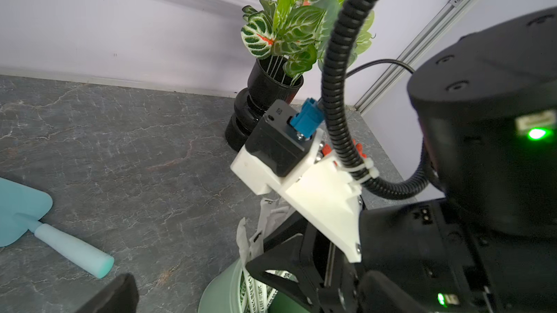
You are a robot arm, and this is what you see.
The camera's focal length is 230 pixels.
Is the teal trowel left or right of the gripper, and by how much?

Left: 30.7 cm

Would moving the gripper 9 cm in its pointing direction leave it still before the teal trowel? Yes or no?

Yes

